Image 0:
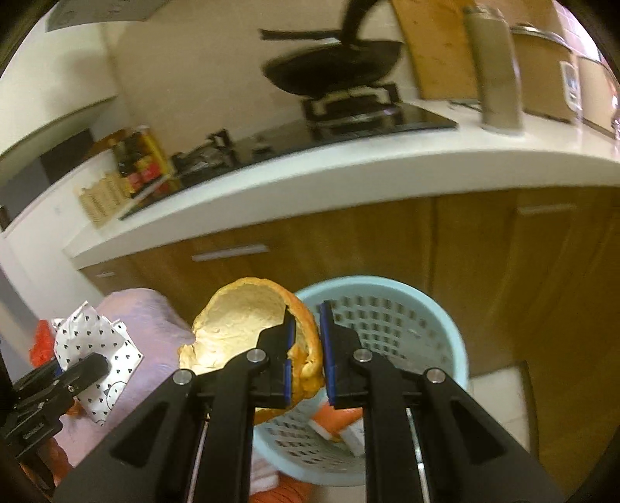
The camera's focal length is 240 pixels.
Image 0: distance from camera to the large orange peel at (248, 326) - 130 millimeters
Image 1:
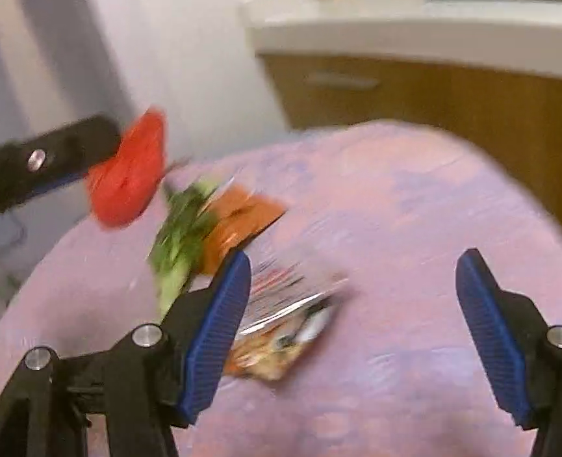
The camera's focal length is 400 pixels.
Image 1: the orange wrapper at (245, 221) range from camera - 351 millimeters
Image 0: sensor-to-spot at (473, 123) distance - 259 millimeters
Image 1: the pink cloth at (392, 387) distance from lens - 206 millimeters
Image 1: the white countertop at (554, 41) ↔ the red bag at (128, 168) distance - 468 millimeters
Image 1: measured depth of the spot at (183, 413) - 73 millimeters
